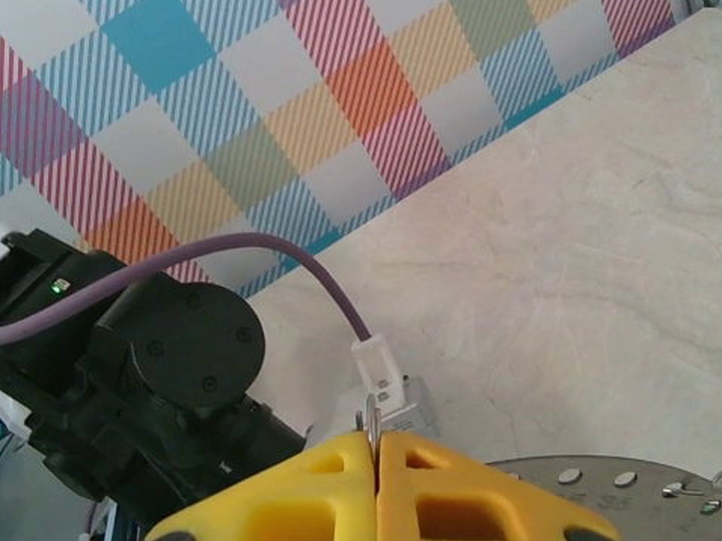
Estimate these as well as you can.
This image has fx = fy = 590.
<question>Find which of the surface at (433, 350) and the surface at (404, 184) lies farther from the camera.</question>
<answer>The surface at (404, 184).</answer>
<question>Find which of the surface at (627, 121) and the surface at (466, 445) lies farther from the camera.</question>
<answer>The surface at (627, 121).</answer>
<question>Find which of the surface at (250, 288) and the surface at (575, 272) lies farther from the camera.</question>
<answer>The surface at (250, 288).</answer>
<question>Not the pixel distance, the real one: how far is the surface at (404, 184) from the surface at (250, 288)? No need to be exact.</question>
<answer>Roughly 10 inches.</answer>
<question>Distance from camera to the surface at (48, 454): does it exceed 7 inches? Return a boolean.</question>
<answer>True</answer>
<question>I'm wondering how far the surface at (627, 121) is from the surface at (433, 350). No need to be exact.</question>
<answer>Roughly 13 inches.</answer>
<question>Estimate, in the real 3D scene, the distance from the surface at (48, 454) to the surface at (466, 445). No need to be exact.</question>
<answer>Roughly 12 inches.</answer>
